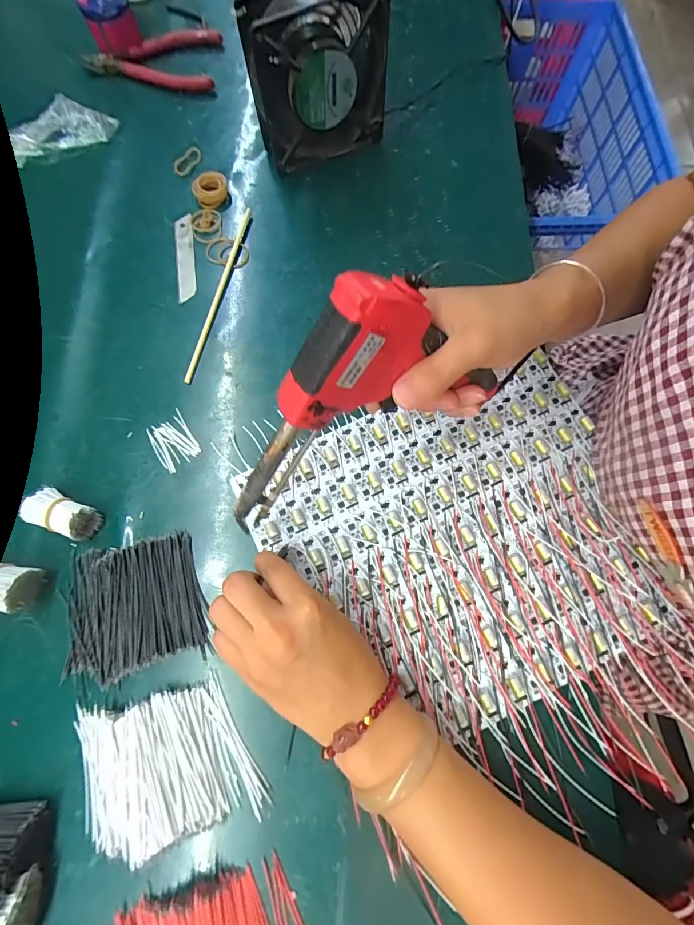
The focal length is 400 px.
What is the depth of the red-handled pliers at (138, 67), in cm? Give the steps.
Edges: (84, 64), (222, 40)
Real size across the line of sight ≈ 15.8 cm
Size in the image = √((222 - 84)² + (64 - 40)²) = 140 px
Depth = focal length × real size / size in the image = 400 × 15.8 / 140 = 45.1 cm
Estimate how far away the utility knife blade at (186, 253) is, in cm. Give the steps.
Edges: (183, 216), (188, 300)
Real size across the line of sight ≈ 8.3 cm
Size in the image = √((188 - 183)² + (300 - 216)²) = 84 px
Depth = focal length × real size / size in the image = 400 × 8.3 / 84 = 39.5 cm
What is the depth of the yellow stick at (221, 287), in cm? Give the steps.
Edges: (251, 210), (186, 383)
Real size across the line of sight ≈ 17.6 cm
Size in the image = √((251 - 186)² + (383 - 210)²) = 185 px
Depth = focal length × real size / size in the image = 400 × 17.6 / 185 = 38.1 cm
